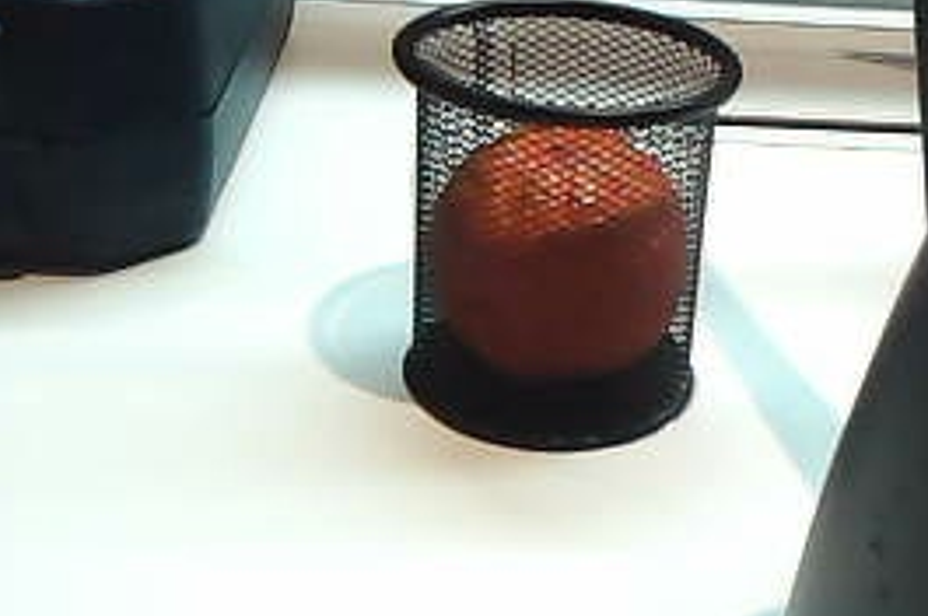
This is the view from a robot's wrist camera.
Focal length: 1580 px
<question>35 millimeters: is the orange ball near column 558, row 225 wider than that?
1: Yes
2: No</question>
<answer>1</answer>
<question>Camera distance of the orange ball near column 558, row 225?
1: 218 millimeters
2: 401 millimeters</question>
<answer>2</answer>
